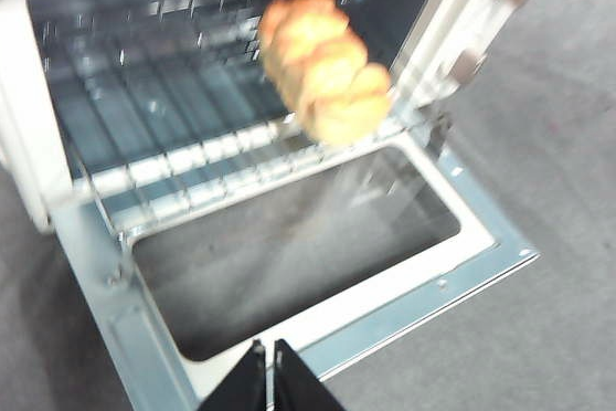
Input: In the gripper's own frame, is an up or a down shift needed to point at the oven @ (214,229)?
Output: It's down in the gripper's frame.
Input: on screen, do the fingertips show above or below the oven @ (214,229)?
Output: The fingertips appear below the oven @ (214,229) in the camera image.
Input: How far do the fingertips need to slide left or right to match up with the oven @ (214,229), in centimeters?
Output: Maybe 4.2cm left.
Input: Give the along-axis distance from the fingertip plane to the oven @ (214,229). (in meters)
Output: Still 0.235m.
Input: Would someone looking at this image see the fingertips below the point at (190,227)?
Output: Yes.
